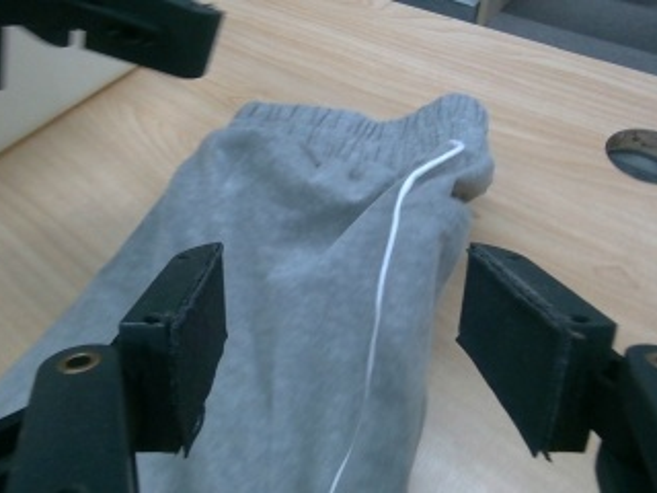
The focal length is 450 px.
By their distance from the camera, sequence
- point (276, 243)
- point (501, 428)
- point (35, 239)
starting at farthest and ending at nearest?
point (35, 239)
point (276, 243)
point (501, 428)

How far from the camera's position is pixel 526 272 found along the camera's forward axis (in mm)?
86

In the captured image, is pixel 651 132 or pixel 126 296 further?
pixel 651 132

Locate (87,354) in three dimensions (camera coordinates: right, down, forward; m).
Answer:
(-0.036, 0.016, 0.065)

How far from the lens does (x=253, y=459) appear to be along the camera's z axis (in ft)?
0.564

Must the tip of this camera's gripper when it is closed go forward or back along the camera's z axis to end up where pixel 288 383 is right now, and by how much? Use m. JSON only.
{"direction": "forward", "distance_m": 0.065}

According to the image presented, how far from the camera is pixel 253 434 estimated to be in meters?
0.176

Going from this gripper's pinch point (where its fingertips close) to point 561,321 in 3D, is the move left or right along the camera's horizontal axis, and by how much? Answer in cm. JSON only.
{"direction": "right", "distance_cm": 3.2}

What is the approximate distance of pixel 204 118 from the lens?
0.325 meters

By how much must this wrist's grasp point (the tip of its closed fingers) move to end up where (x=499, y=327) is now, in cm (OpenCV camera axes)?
(2.8, 0.8, -2.9)

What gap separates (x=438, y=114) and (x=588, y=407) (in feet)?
0.597

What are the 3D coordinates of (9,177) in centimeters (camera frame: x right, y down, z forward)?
(-22.3, -4.8, 29.8)

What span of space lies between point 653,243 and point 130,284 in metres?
0.280

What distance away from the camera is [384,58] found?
0.356 meters

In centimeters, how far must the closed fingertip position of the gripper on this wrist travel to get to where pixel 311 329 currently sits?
7.6

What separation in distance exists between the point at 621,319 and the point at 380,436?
0.140m

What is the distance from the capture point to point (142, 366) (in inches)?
2.62

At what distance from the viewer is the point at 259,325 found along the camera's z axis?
198 mm

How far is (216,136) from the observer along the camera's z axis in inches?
9.70

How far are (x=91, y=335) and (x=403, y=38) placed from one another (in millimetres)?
322

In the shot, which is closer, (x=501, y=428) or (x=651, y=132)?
(x=501, y=428)

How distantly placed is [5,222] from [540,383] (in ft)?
1.036

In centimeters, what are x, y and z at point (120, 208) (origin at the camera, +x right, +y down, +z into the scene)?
(-13.3, -2.4, 27.7)

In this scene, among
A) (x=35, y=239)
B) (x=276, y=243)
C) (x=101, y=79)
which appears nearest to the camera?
(x=276, y=243)

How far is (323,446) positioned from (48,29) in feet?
0.528

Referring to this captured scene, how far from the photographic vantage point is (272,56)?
366 millimetres

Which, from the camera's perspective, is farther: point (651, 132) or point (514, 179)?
point (651, 132)
